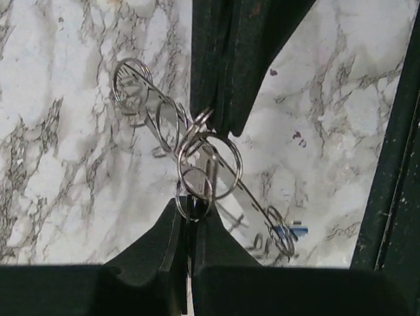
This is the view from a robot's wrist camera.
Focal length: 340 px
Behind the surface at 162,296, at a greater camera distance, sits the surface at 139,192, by 32.4 cm.
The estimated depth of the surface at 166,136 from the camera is 39.6 cm.
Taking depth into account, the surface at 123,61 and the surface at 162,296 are 38.9 cm apart.
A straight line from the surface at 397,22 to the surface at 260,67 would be 37.9 cm long.
